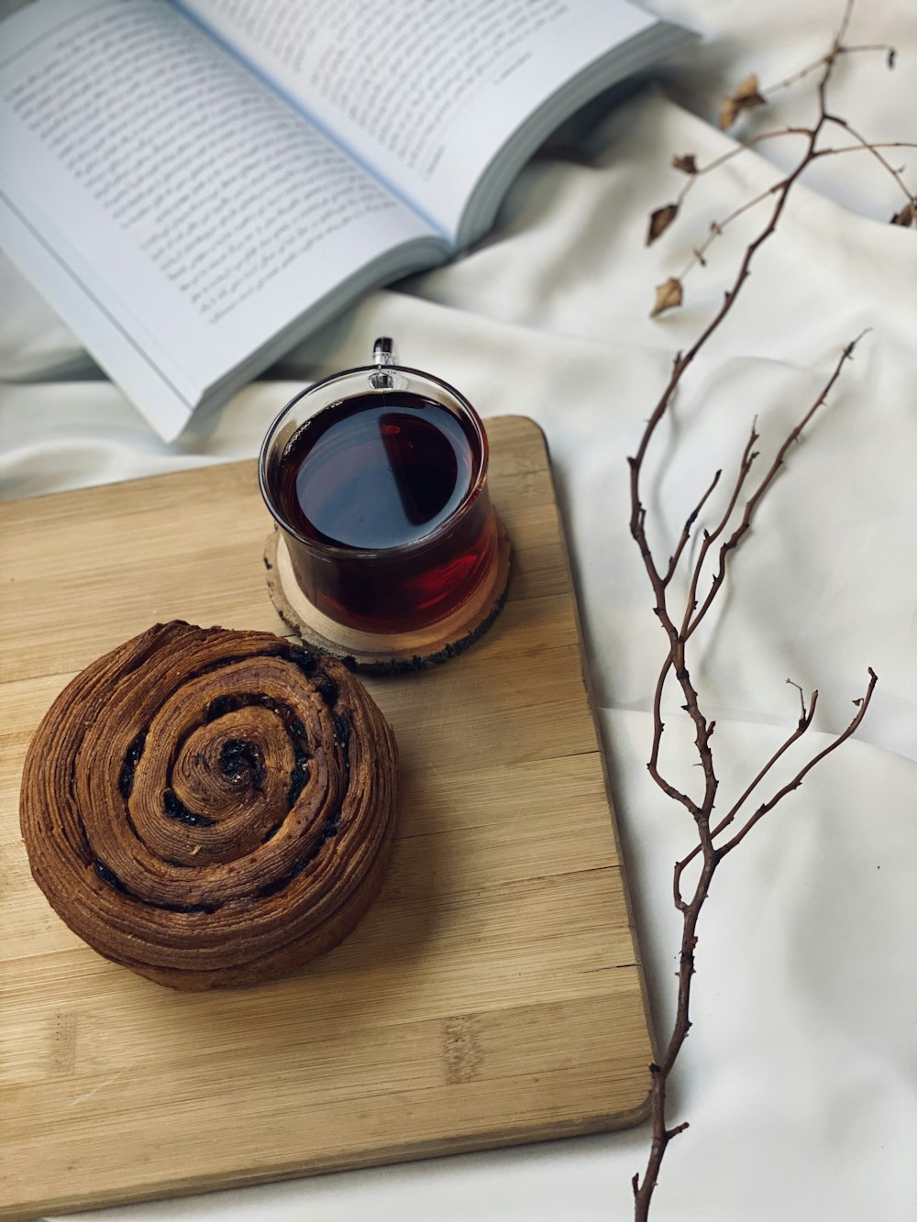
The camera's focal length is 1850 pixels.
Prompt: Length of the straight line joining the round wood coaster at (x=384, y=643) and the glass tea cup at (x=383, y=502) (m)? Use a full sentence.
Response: The straight-line distance between the round wood coaster at (x=384, y=643) and the glass tea cup at (x=383, y=502) is 0.051 meters.

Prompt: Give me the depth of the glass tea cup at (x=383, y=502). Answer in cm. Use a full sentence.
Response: The glass tea cup at (x=383, y=502) appears at a camera distance of 65.0 centimeters.

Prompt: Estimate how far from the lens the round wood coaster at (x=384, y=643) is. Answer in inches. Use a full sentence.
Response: Looking through the camera, the round wood coaster at (x=384, y=643) is about 26.0 inches away.

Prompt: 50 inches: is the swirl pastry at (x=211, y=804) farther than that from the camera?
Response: no

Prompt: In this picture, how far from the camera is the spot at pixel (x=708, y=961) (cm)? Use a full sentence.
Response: The spot at pixel (x=708, y=961) lies at roughly 63.0 centimeters from the camera.

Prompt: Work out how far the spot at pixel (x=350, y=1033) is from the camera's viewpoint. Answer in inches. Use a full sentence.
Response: The range from the camera to the spot at pixel (x=350, y=1033) is 23.8 inches.

